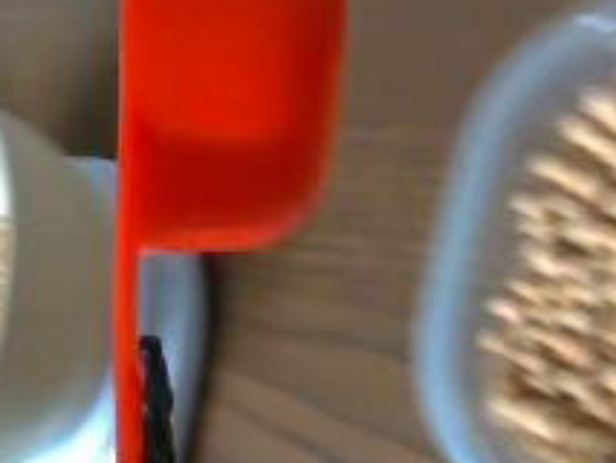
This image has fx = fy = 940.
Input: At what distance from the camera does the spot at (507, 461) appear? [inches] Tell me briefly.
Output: 8.2 inches.
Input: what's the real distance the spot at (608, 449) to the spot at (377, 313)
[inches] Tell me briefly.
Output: My estimate is 4.7 inches.
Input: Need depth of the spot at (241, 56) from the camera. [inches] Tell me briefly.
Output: About 4.0 inches from the camera.
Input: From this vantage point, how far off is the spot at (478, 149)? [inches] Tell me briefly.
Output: Roughly 8.8 inches.
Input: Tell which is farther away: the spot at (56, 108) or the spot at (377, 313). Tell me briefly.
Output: The spot at (56, 108) is more distant.
